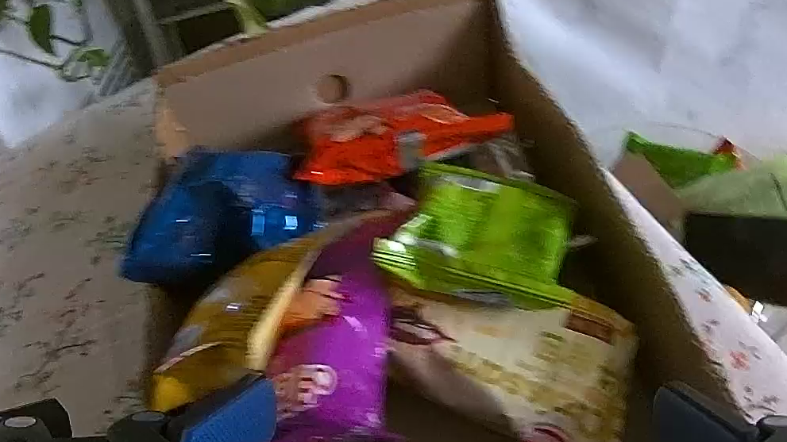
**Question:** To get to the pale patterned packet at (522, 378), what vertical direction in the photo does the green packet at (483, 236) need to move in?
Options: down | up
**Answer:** down

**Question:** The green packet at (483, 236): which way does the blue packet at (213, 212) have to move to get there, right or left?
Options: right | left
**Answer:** right

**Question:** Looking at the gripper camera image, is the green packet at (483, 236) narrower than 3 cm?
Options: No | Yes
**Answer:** No

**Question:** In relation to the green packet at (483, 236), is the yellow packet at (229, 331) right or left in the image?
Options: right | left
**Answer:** left

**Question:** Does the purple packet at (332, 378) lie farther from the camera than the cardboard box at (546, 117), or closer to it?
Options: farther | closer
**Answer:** closer

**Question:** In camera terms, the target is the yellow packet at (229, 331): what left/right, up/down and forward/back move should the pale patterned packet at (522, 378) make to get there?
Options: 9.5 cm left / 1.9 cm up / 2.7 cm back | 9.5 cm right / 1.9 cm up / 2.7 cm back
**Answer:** 9.5 cm left / 1.9 cm up / 2.7 cm back

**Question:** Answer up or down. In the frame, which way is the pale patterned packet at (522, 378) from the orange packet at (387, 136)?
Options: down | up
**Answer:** down

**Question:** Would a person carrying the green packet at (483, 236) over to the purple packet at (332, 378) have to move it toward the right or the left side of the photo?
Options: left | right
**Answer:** left

